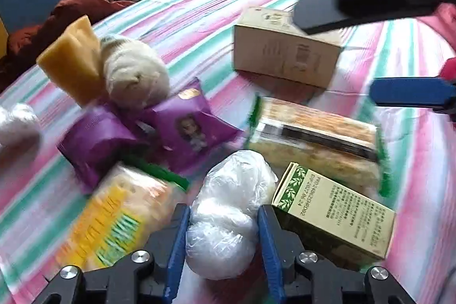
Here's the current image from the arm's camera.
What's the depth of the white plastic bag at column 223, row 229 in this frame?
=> About 0.104 metres
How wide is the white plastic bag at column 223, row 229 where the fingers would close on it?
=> About 0.032 metres
